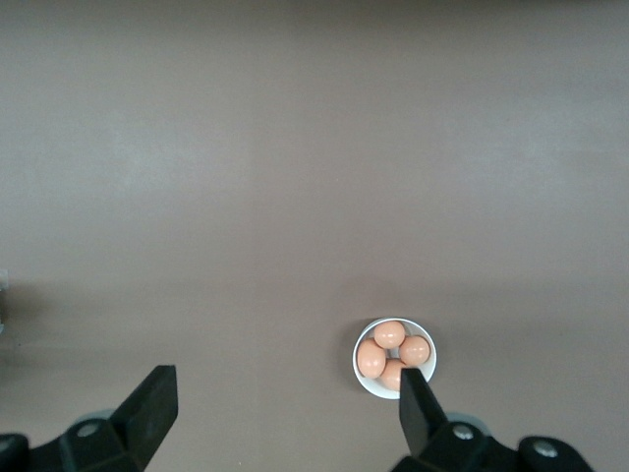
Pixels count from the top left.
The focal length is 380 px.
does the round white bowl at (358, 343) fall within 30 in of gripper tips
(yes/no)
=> yes
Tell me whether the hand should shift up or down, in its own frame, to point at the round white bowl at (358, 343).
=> down
